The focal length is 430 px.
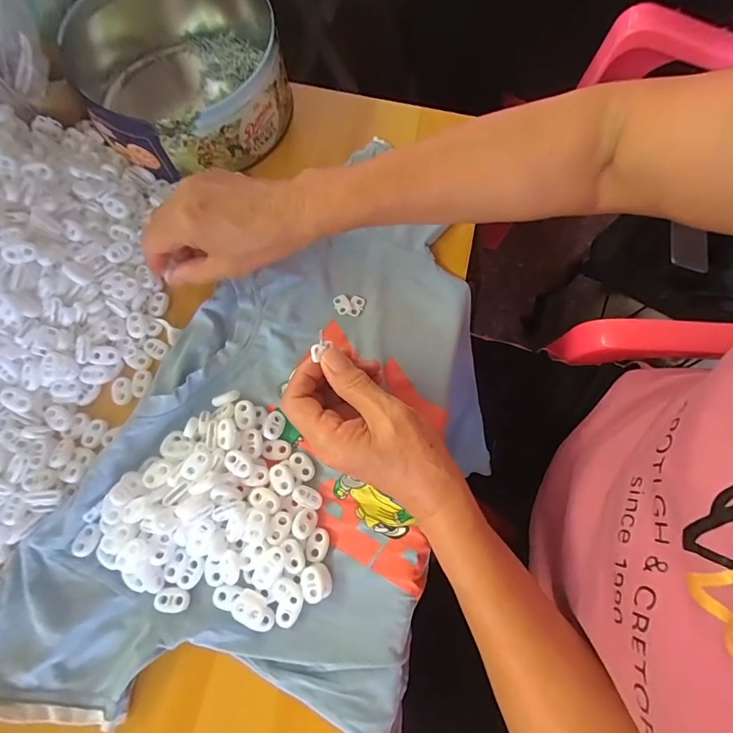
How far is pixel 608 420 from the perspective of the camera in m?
0.379

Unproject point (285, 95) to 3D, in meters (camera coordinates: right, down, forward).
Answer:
(-0.076, -0.254, 0.406)

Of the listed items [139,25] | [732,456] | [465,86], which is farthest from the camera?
[465,86]

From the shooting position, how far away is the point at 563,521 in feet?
1.162

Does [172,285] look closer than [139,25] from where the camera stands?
Yes

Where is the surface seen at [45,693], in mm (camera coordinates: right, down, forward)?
(-205, 208, 275)

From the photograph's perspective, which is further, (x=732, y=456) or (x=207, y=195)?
(x=207, y=195)

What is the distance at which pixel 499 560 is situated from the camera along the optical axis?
279 millimetres

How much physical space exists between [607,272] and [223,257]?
0.608m

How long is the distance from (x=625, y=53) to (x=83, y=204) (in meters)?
0.664

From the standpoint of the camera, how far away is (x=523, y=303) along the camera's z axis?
94.7 centimetres

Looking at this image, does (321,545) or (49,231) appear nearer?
(321,545)

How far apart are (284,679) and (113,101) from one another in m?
0.538

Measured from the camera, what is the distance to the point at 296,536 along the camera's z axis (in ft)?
0.989

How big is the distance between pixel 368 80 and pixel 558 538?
89.6cm

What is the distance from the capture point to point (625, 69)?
581 millimetres

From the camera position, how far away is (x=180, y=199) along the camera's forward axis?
0.988 feet

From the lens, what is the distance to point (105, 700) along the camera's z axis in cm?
27.1

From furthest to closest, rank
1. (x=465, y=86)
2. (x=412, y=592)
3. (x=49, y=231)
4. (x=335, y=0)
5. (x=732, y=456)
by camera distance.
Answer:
(x=465, y=86) > (x=335, y=0) > (x=49, y=231) > (x=412, y=592) > (x=732, y=456)

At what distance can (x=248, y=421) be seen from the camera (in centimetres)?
32.7

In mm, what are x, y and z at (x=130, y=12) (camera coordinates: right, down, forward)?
(-235, -353, 431)

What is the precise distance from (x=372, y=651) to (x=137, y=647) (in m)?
0.153

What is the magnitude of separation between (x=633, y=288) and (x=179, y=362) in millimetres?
641
